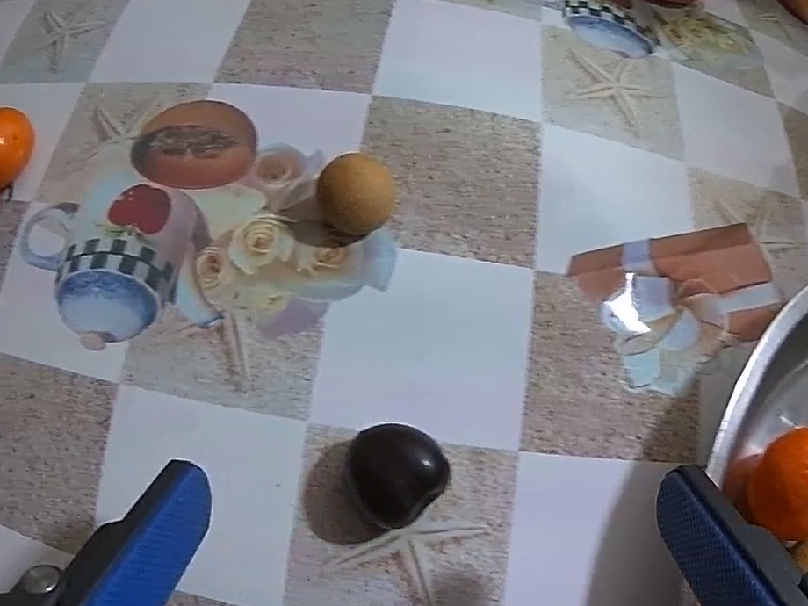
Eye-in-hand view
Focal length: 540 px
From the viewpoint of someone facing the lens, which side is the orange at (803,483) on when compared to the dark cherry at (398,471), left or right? left
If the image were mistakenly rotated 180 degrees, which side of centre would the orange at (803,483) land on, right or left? left
